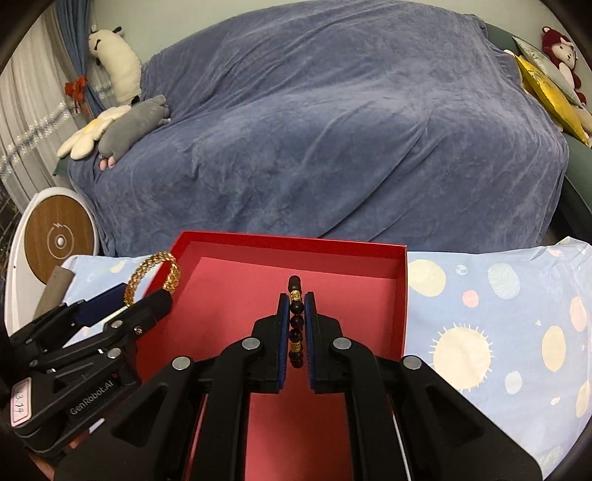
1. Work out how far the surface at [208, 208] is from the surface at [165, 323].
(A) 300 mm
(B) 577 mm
(B)
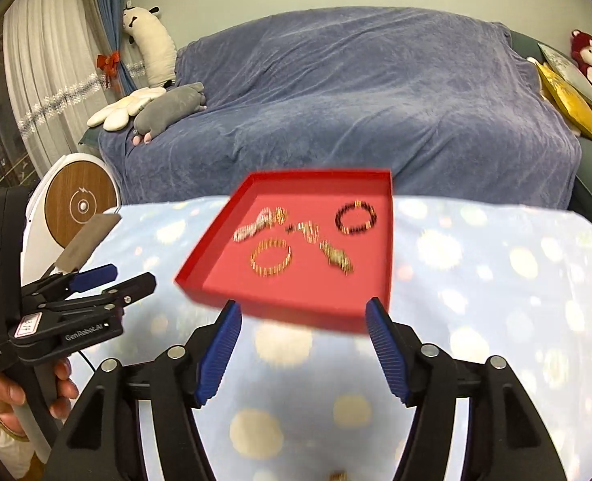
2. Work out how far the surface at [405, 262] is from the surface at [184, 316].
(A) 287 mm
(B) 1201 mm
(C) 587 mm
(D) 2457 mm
(A)
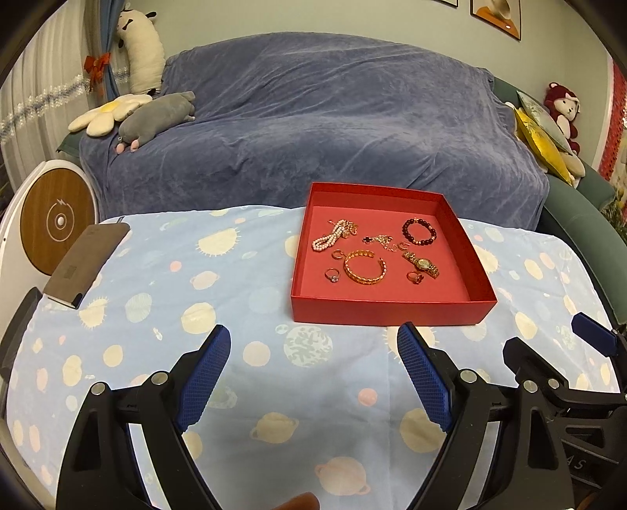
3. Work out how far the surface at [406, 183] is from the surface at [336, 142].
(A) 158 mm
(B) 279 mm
(B)
